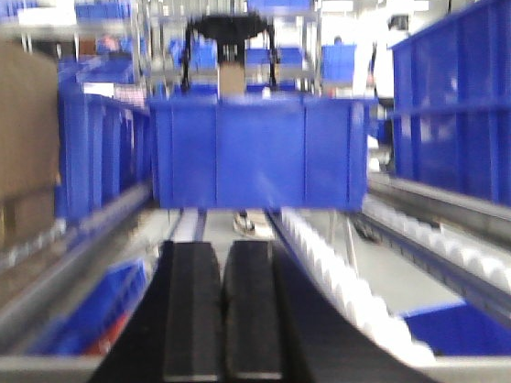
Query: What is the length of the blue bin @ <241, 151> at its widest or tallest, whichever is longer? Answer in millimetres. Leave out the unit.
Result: 323
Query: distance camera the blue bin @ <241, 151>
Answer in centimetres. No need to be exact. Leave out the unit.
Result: 69
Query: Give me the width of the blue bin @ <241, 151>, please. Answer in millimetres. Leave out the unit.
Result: 170
